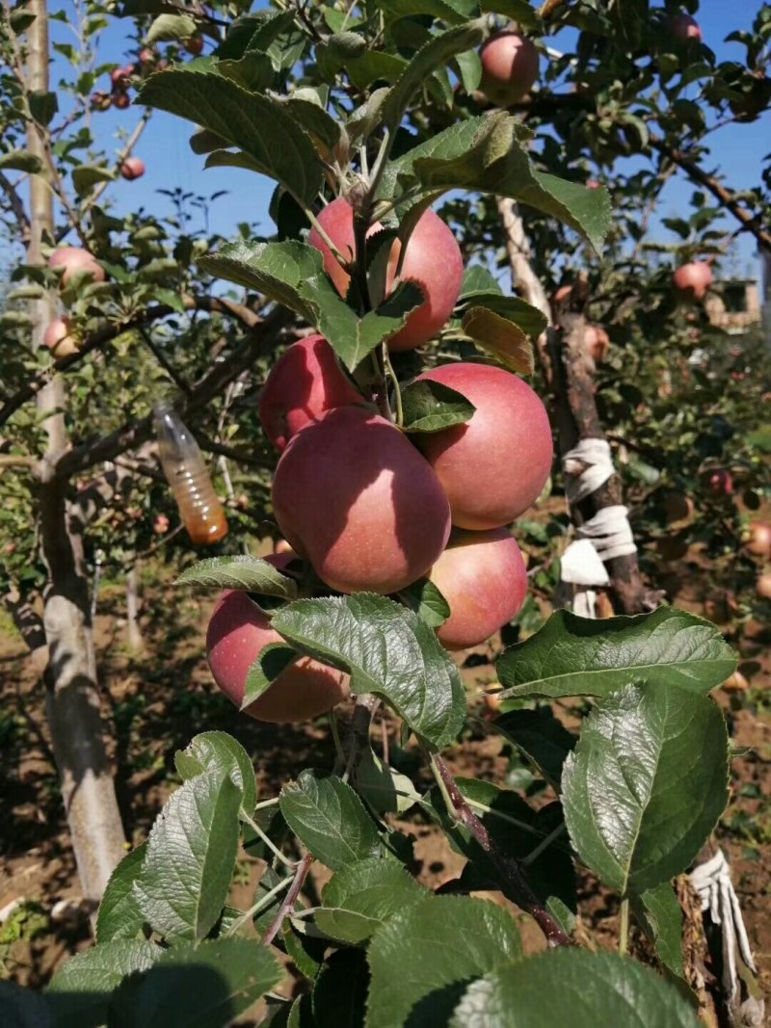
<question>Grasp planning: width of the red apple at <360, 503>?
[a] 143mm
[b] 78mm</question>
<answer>b</answer>
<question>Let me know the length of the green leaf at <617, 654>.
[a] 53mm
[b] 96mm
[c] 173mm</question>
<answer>b</answer>
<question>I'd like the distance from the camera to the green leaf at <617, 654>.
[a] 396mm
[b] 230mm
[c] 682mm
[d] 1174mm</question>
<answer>a</answer>
